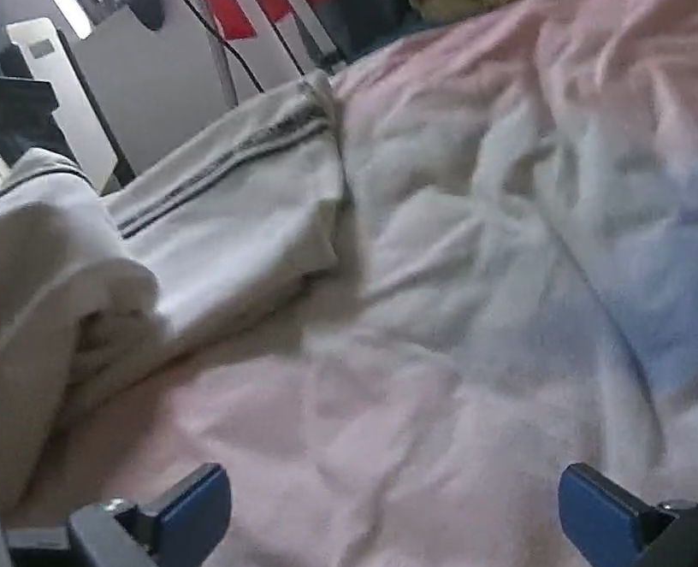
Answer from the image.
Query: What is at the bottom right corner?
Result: A gripper finger with a blue pad
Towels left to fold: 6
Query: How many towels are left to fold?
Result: 6 towels
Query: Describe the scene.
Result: A wrinkled fabric surface in soft pink, white and blue fills most of the view, with an off-white cloth with dark stripes lying on it at the left. Two gripper fingers with blue pads show at the bottom corners. Behind are a pale wall, a dark cable, some metal poles and something red.
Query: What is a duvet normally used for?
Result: Keeping warm in bed
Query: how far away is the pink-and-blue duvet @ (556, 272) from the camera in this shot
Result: 0.244 m
